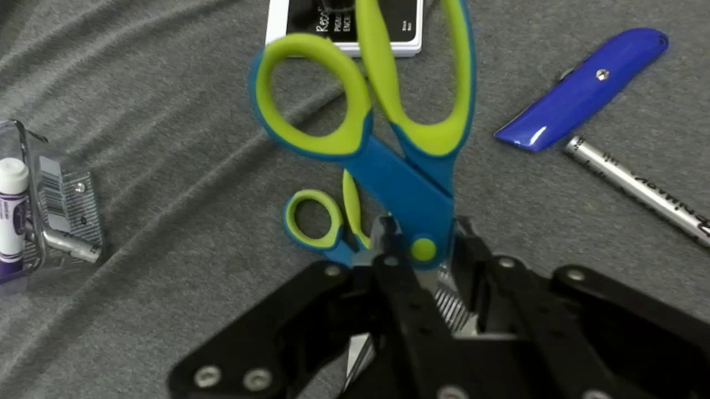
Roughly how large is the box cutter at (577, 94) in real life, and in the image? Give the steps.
Physical size ≈ 12.9 cm
Endpoints: (518, 146), (653, 29)
Size in the image = √((653 - 518)² + (146 - 29)²) = 179 px
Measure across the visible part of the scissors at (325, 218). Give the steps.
Physical size ≈ 3.8 cm
Endpoints: (311, 249), (334, 201)
Size in the image = √((334 - 311)² + (249 - 201)²) = 53 px
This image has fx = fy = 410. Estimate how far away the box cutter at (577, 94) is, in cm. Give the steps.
Distance from the camera = focal length · physical size / size in the image = 410 · 12.9 / 179 = 29.5 cm
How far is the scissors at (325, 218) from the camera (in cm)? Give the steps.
Distance from the camera = focal length · physical size / size in the image = 410 · 3.8 / 53 = 29.4 cm
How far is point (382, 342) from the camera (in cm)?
10.8
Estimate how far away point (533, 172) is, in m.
0.293
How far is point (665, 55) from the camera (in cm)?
29.7
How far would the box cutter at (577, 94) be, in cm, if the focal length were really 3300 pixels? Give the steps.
Distance from the camera = focal length · physical size / size in the image = 3300 · 12.9 / 179 = 237.8 cm
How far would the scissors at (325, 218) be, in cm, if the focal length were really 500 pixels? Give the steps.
Distance from the camera = focal length · physical size / size in the image = 500 · 3.8 / 53 = 35.8 cm
